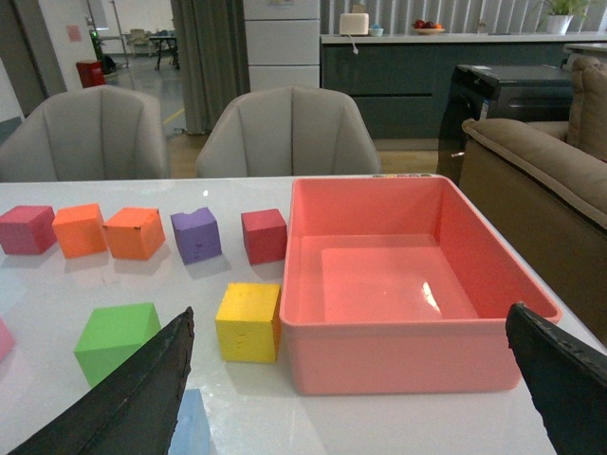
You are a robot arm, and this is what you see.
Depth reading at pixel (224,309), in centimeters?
Around 39.5 cm
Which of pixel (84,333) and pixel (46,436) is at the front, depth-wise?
Pixel (46,436)
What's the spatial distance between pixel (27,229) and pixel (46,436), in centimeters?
Around 64.9 cm
